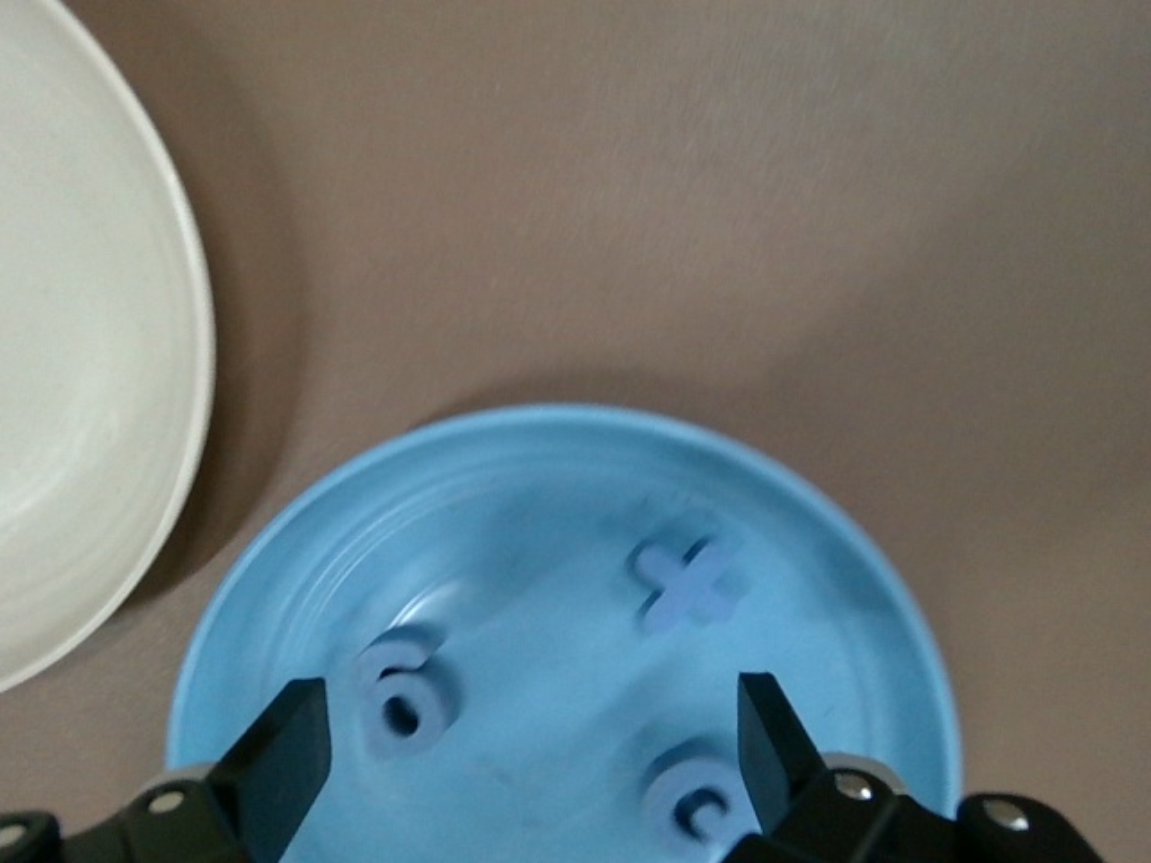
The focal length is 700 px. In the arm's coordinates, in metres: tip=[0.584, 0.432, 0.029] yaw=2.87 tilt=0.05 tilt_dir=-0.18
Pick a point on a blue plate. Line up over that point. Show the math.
Blue plate: pixel (588, 565)
Spot straight below the gripper: (545, 635)
Error right in the picture: about 0.013 m
Error up in the picture: about 0.020 m
Picture right, in the arm's axes = (cos(yaw), sin(yaw)) = (cos(2.87), sin(2.87)) = (-0.963, 0.268)
Picture up, in the arm's axes = (-sin(yaw), cos(yaw)) = (-0.268, -0.963)
Move = error right * picture right + error up * picture up = 0.013 * (-0.963, 0.268) + 0.020 * (-0.268, -0.963) = (-0.018, -0.016) m
New position = tip + move = (0.584, 0.432) + (-0.018, -0.016) = (0.566, 0.416) m
Length of the move = sqrt((-0.018)^2 + (-0.016)^2) = 0.024 m
Lined up before the move (within 0.02 m)? 0.024 >= 0.02, so no
